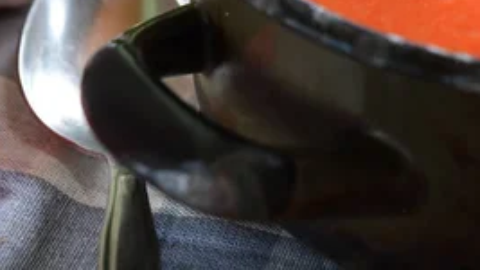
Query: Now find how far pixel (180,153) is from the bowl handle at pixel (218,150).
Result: 0.6 centimetres
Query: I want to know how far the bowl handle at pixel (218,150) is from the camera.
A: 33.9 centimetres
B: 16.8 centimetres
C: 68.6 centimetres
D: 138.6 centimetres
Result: A
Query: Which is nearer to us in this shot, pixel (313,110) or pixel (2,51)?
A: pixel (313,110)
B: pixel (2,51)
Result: A
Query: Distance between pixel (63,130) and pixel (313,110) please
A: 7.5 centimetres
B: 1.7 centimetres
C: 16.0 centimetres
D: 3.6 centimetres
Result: A
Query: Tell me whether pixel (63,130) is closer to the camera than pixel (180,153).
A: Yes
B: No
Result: B
